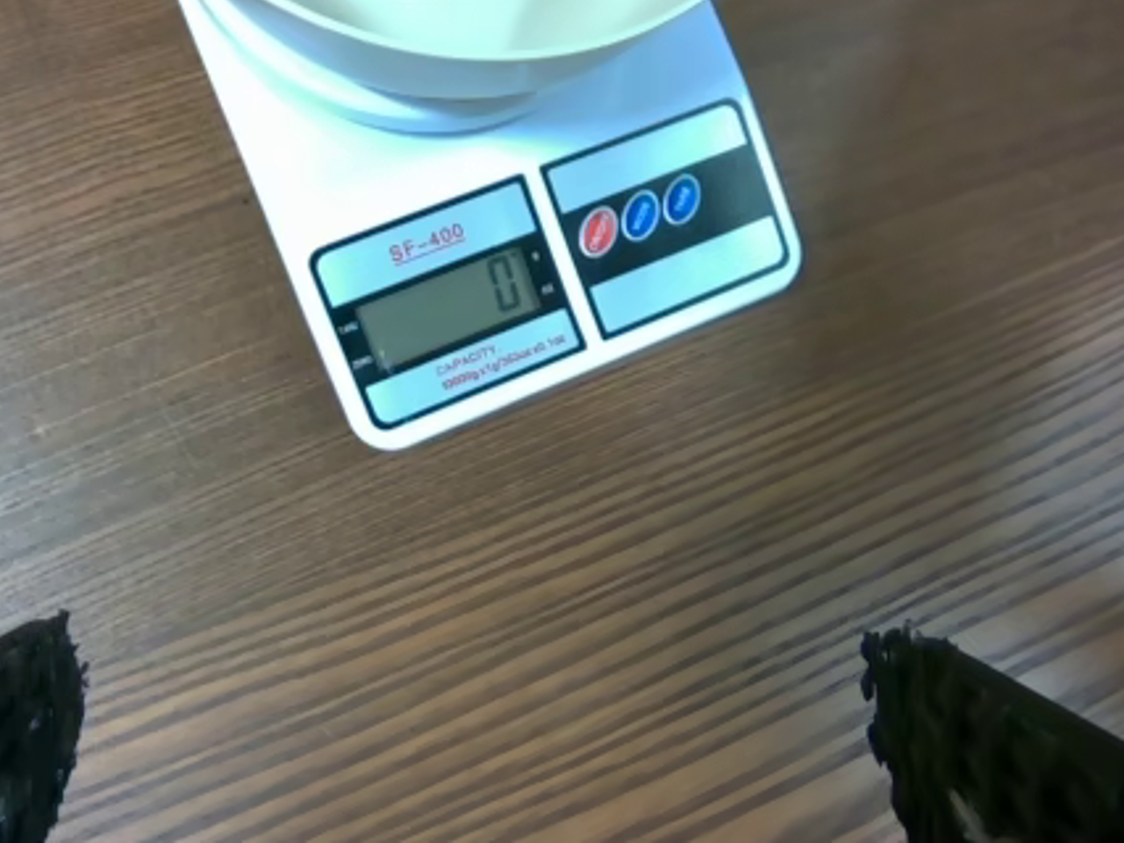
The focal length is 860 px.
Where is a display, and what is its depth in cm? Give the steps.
Location: (461, 301)
Endpoints: (370, 340), (528, 274)
Size in the image = √((528 - 370)² + (340 - 274)²) = 171 px
True size ≈ 5.0 cm
Distance = focal length · true size / size in the image = 860 · 5.0 / 171 = 25.1 cm
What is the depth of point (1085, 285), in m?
0.306
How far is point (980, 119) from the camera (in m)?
0.303
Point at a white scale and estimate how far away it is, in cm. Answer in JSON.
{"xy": [509, 248], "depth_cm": 25.2}
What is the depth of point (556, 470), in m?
0.271
